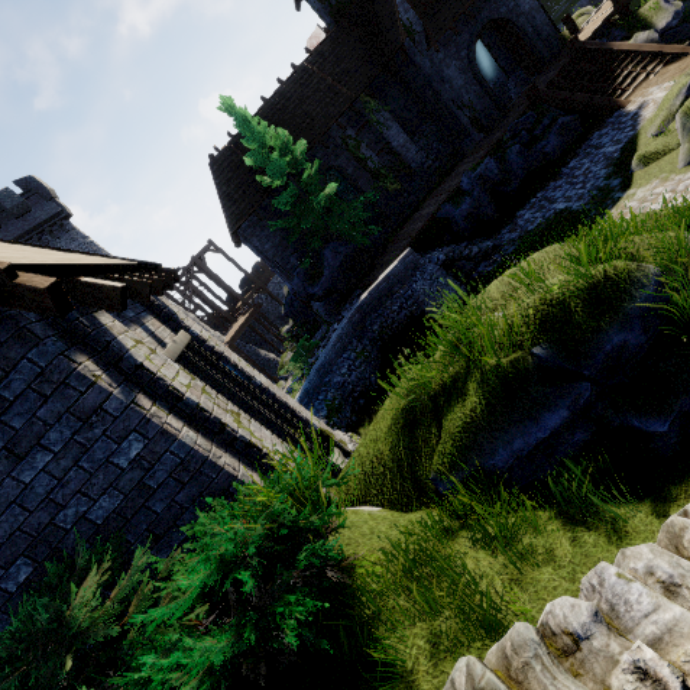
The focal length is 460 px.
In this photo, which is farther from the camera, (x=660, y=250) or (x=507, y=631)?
(x=660, y=250)

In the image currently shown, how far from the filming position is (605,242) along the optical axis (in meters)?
5.32

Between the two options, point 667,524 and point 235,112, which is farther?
point 235,112

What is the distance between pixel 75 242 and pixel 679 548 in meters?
39.6

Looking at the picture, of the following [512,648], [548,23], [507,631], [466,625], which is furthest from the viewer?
[548,23]

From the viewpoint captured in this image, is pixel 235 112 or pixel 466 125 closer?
pixel 235 112

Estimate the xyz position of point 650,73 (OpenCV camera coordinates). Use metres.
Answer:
(12.43, -11.01, 18.10)

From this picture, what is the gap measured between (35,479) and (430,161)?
25.3 m

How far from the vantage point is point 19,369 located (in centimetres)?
444

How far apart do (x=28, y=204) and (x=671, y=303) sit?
38917 mm

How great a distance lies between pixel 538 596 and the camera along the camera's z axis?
3218mm

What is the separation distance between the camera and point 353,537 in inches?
178

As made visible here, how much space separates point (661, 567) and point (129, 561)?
484cm

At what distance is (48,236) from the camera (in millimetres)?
34221

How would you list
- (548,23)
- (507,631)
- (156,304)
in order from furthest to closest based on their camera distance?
1. (548,23)
2. (156,304)
3. (507,631)

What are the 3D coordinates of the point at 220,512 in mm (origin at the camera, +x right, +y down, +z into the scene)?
(-1100, 1519, 4239)

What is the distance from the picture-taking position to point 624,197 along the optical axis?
13.1m

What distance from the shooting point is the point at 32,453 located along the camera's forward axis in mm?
4575

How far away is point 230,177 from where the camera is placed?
24.8 m

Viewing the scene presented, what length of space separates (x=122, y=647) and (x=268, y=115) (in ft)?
84.9

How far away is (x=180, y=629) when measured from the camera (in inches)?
147

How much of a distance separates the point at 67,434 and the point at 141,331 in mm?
2790

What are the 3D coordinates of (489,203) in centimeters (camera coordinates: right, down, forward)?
(628, -606, 1959)
